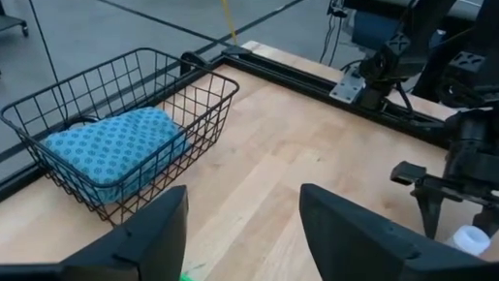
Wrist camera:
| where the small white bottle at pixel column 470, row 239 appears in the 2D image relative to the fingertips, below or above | below |
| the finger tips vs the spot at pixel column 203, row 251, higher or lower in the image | higher |
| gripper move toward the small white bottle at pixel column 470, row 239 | right 31.7 centimeters / down 20.2 centimeters / forward 23.7 centimeters |
